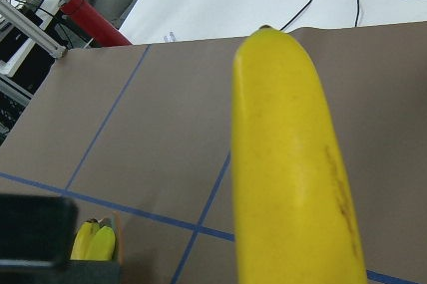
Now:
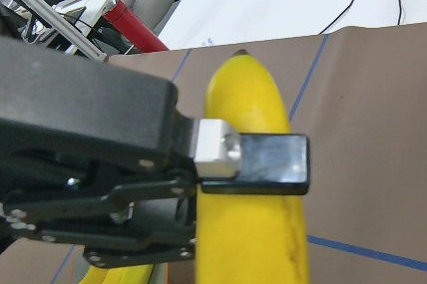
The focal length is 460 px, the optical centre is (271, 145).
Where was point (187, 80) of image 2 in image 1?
[146, 78]
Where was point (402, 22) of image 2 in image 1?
[359, 22]
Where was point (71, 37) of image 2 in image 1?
[28, 31]
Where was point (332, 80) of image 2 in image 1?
hidden
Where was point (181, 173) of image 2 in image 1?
moved
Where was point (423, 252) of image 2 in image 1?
[369, 261]
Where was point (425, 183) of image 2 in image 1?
[373, 191]
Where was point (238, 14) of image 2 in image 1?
[200, 7]
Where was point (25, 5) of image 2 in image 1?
out of view
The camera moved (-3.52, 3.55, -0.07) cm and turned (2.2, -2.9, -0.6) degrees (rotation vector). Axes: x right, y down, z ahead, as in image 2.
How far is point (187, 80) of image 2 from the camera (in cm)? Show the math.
Same point in image 1: (146, 78)
Lens distortion: small
Corrected for the turn = (146, 78) rotated by (-2.2, 2.9, 0.6) degrees = (172, 95)
Shift in x = 172 - 187 = -15 px
Pixels from centre = 172 - 271 = -99 px
Depth = (focal length · move right - pixels from centre · move ahead) / shift = (460 · (-3.52) - (-99) · (-0.07)) / (-15) = (-1619.2 - 6.93) / (-15) = -1626.13 / (-15) = 108.4 cm
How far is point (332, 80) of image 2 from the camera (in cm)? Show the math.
Same point in image 1: hidden, so can't triangulate
Estimated depth ≈ 80.2 cm
